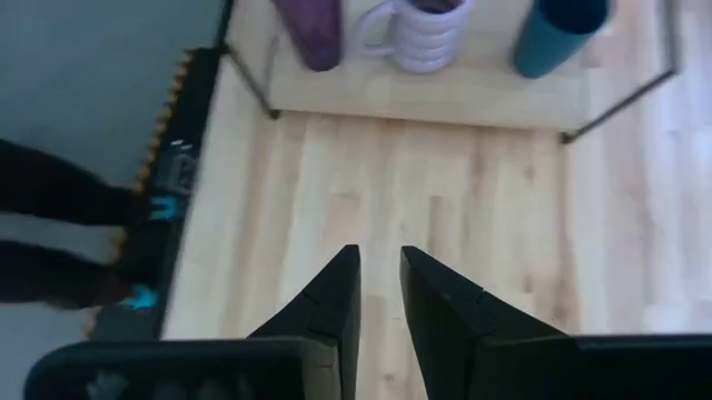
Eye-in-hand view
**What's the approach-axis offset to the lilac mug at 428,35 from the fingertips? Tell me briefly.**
The lilac mug at 428,35: 336 millimeters.

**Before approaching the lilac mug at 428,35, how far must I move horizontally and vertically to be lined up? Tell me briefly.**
Just 72 millimeters to the right and 86 millimeters up.

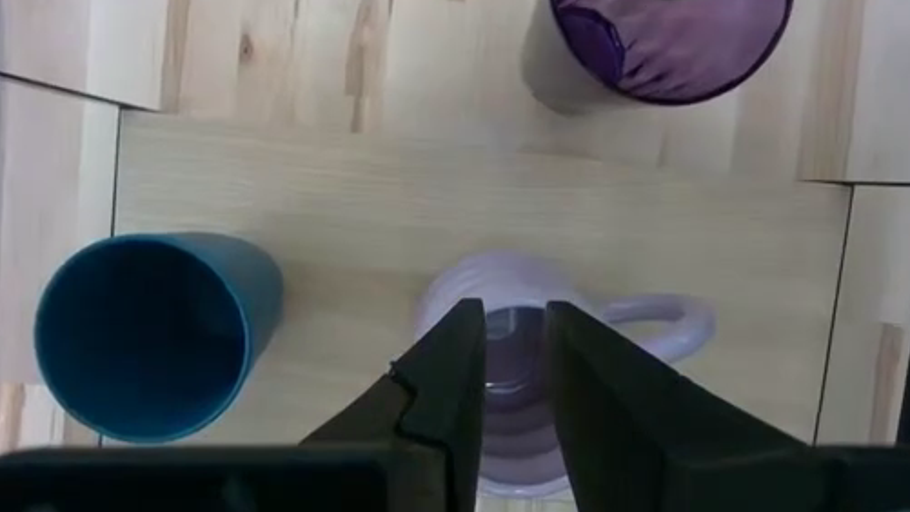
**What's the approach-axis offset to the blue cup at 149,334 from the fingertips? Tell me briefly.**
The blue cup at 149,334: 145 millimeters.

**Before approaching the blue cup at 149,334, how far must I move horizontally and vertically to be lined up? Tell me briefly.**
Just 159 millimeters to the left and 89 millimeters down.

